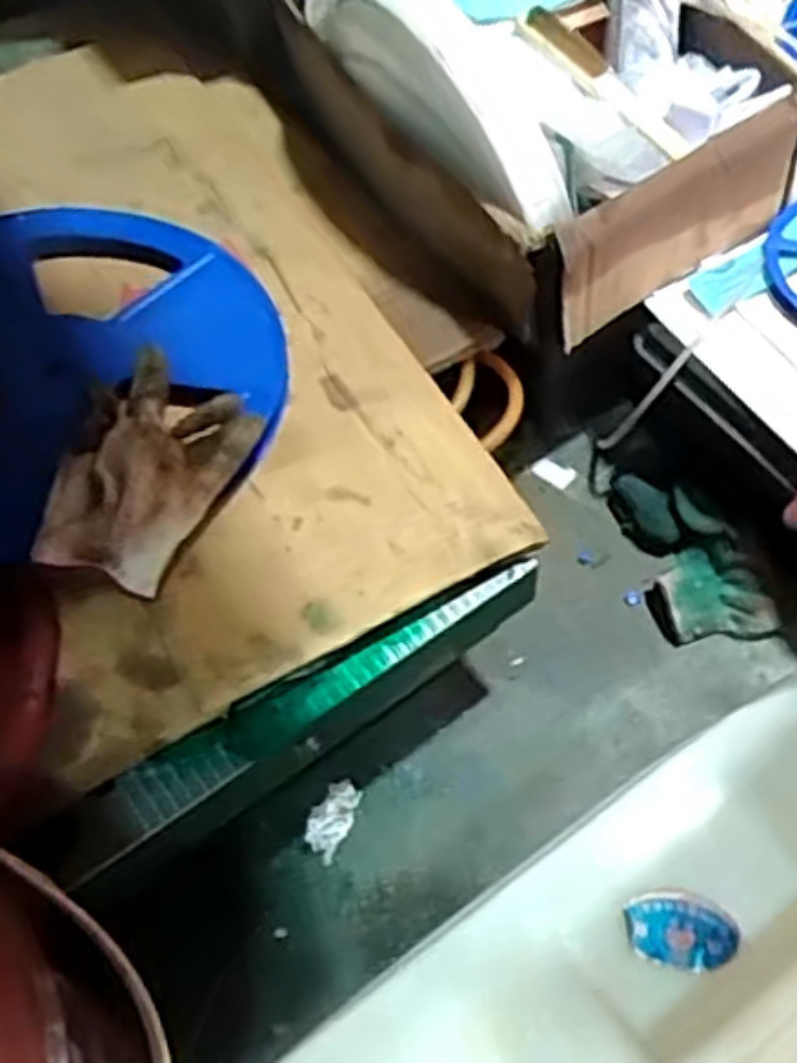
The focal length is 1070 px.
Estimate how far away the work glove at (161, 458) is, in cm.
72.0
